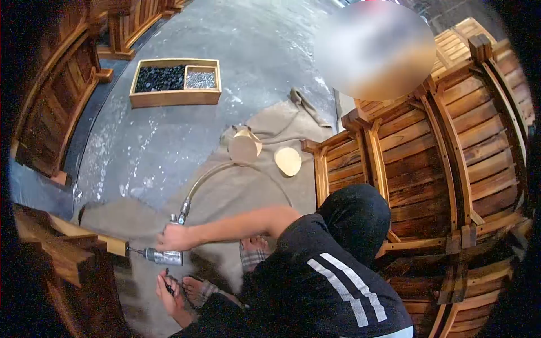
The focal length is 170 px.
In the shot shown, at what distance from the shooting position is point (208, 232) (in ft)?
1.236

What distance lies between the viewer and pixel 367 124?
22.43 inches

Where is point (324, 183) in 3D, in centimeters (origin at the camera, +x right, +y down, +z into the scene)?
(23.0, 8.8, 78.6)

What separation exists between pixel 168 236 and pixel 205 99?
500 mm

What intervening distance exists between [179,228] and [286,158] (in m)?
0.482

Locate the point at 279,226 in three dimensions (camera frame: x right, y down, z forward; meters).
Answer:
(0.009, 0.125, 0.331)

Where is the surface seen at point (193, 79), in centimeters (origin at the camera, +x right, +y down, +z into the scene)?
(-33.1, -34.1, 58.2)

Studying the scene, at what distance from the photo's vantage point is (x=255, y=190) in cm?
63.6

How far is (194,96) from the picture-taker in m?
0.569

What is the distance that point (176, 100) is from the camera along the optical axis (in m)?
0.543

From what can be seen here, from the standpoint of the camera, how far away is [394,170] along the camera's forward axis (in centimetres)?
50.1

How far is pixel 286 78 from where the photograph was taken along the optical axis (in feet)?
3.109

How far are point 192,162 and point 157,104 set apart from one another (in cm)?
27.1

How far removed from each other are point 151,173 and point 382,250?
0.785 m

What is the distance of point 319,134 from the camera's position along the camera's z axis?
0.917 metres

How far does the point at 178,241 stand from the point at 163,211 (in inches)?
5.19

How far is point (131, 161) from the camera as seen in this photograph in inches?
16.90

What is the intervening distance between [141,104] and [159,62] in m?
0.205
